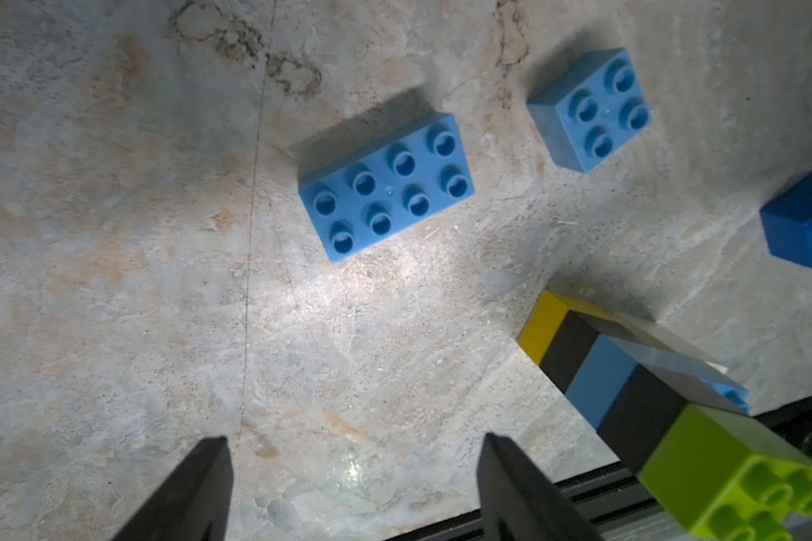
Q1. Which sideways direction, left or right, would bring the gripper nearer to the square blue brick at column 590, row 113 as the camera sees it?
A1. right

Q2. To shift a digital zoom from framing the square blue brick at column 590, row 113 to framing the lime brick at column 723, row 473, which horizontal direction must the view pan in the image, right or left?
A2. right

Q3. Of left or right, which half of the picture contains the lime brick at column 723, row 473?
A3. right

